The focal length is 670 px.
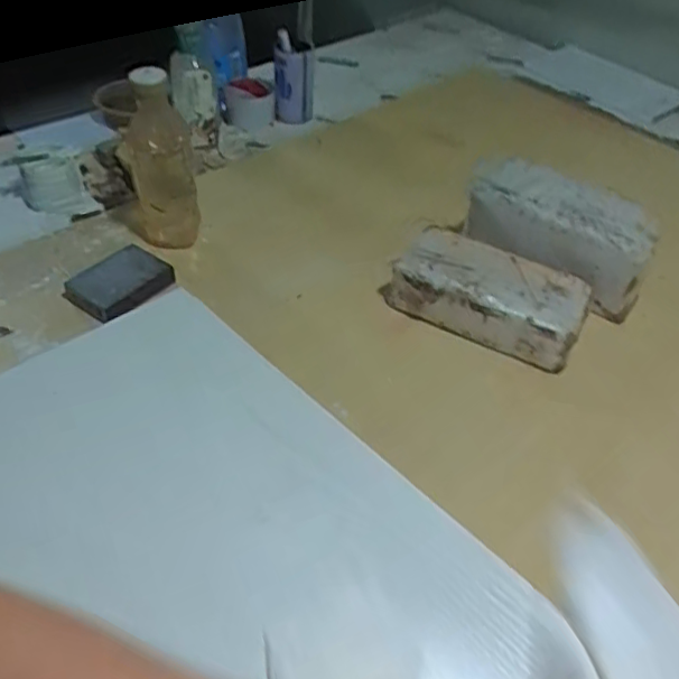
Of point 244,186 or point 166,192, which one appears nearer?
point 166,192

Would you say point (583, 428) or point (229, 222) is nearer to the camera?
point (583, 428)

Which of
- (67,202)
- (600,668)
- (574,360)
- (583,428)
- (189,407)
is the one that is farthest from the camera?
(67,202)

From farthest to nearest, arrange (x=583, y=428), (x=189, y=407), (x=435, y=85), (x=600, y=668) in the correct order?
(x=435, y=85)
(x=583, y=428)
(x=189, y=407)
(x=600, y=668)

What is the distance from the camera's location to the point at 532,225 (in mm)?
759

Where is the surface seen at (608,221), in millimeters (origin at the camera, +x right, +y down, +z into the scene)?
(294, -129, 733)

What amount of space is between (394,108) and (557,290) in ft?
1.537

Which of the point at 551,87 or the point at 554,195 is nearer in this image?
the point at 554,195

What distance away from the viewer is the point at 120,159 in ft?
2.951

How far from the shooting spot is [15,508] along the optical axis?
535 mm

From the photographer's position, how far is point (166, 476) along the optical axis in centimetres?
58.5

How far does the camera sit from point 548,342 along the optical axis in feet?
2.253

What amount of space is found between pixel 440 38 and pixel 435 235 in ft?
2.212

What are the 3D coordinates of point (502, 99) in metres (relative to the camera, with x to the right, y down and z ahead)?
(0.267, -0.393, 1.097)

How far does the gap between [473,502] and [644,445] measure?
195mm

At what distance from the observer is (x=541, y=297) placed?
70.2 centimetres

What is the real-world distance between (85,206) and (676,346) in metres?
0.743

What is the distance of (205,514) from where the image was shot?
604mm

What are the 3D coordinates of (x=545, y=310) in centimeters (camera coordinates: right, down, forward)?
(21.2, -2.9, 69.1)

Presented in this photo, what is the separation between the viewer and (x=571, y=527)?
0.398 m

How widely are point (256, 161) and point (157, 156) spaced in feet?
0.890

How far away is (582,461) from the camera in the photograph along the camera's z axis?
62.0 centimetres

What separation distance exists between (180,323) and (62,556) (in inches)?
8.79
